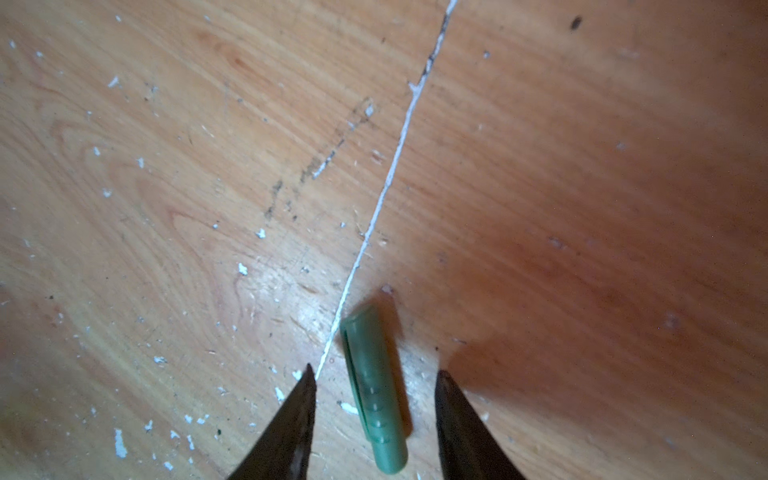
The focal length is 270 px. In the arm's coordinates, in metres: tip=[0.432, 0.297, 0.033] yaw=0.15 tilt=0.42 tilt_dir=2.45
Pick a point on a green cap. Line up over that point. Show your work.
Green cap: at (374, 386)
Spot straight below the gripper: (374, 380)
Gap right in the image ≈ 0.000 m
Gap up in the image ≈ -0.003 m
Image right, in the arm's axes = (cos(yaw), sin(yaw)) = (cos(0.15), sin(0.15)) = (0.989, 0.149)
Image up, in the arm's axes = (-sin(yaw), cos(yaw)) = (-0.149, 0.989)
Move = gap right * image right + gap up * image up = 0.000 * (0.989, 0.149) + (-0.003) * (-0.149, 0.989) = (0.000, -0.003) m
Goal = tip + move = (0.432, 0.297) + (0.000, -0.003) = (0.432, 0.294) m
Distance to move = sqrt(0.000^2 + (-0.003)^2) = 0.003 m
Already lined up (within 0.02 m)? 0.003 < 0.02, so yes
